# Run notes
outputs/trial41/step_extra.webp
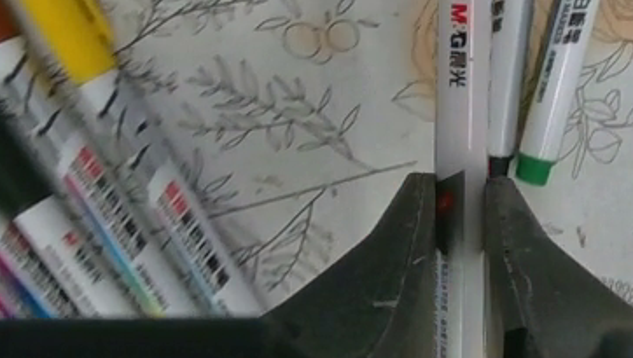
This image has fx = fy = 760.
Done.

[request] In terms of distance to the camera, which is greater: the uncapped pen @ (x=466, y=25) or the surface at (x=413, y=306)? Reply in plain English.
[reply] Of the pair the uncapped pen @ (x=466, y=25) and the surface at (x=413, y=306), the one farther out is the uncapped pen @ (x=466, y=25).
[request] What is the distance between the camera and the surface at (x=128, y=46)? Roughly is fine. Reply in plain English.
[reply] The surface at (x=128, y=46) appears at a camera distance of 0.20 m.
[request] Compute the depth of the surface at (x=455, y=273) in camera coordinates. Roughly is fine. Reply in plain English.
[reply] From the viewpoint of this photo, the surface at (x=455, y=273) is 0.14 m away.
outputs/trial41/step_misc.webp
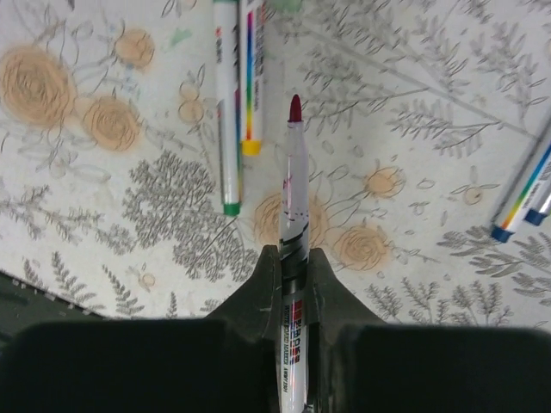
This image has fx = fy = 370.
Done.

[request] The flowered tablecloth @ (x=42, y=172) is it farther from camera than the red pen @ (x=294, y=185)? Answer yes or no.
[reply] Yes.
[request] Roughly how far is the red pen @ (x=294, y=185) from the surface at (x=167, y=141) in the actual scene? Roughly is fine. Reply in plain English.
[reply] The estimated distance from the surface at (x=167, y=141) to the red pen @ (x=294, y=185) is 0.10 m.
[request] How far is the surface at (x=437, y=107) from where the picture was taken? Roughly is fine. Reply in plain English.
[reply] The image puts the surface at (x=437, y=107) at a depth of 0.18 m.
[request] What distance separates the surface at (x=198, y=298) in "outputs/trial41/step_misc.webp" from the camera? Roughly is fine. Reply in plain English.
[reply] The z-distance from the camera to the surface at (x=198, y=298) in "outputs/trial41/step_misc.webp" is 0.22 m.
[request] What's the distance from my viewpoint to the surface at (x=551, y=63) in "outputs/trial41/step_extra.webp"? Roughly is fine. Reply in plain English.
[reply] Relative to the camera, the surface at (x=551, y=63) in "outputs/trial41/step_extra.webp" sits at a depth of 0.18 m.
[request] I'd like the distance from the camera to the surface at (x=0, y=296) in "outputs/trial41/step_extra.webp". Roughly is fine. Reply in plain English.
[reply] The z-distance from the camera to the surface at (x=0, y=296) in "outputs/trial41/step_extra.webp" is 0.21 m.
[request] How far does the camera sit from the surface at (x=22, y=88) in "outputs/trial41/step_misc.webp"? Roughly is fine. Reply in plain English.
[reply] From the look of it, the surface at (x=22, y=88) in "outputs/trial41/step_misc.webp" is 0.20 m from the camera.
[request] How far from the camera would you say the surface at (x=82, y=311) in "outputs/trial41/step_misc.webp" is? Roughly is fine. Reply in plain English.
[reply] Seen from the camera, the surface at (x=82, y=311) in "outputs/trial41/step_misc.webp" lies at a depth of 0.23 m.
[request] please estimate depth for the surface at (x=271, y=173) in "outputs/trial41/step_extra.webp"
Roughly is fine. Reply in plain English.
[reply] Looking through the camera, the surface at (x=271, y=173) in "outputs/trial41/step_extra.webp" is about 0.21 m away.
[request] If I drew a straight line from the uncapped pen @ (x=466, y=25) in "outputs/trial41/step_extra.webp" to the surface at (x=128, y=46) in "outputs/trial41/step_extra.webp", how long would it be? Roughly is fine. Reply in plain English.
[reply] The actual distance between the uncapped pen @ (x=466, y=25) in "outputs/trial41/step_extra.webp" and the surface at (x=128, y=46) in "outputs/trial41/step_extra.webp" is close to 0.11 m.
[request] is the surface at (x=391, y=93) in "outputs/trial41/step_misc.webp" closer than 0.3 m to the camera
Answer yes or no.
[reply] Yes.
